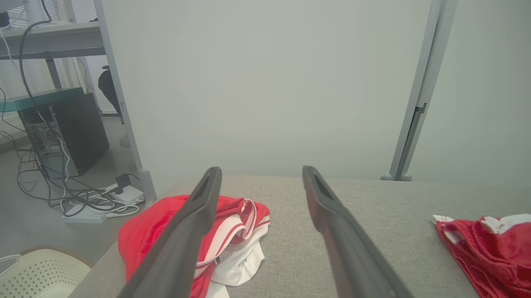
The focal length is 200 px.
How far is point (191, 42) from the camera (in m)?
0.62
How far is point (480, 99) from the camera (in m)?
0.63
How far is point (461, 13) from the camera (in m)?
0.54
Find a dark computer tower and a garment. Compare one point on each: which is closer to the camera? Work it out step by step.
Dark computer tower: at (71, 114), depth ≈ 125.4 cm
Garment: at (487, 242), depth ≈ 23.8 cm
Depths: 23.8 < 125.4
Closer: garment
